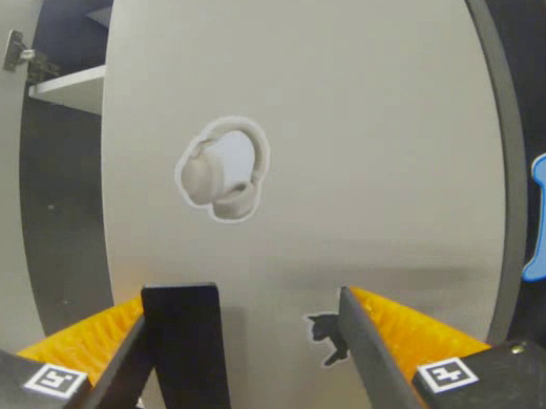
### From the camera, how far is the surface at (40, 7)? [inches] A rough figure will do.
Roughly 12in.

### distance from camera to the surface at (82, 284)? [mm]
423mm.

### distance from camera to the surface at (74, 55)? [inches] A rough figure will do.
That's 15in.

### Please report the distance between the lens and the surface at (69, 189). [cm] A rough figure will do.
Looks like 41cm.

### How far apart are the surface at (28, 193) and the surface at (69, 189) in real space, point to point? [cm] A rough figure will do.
They're about 8cm apart.

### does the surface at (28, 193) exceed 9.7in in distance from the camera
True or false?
True.

